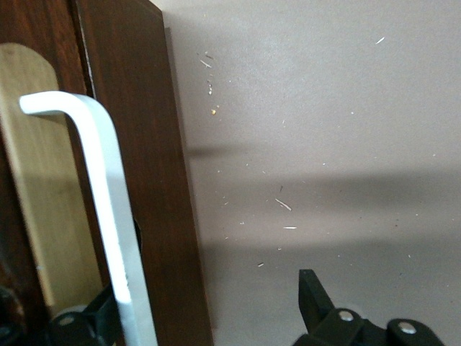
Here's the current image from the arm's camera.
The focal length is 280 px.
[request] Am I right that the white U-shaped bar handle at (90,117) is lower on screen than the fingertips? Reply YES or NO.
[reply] NO
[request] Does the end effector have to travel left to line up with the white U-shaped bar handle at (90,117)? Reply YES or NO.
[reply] YES
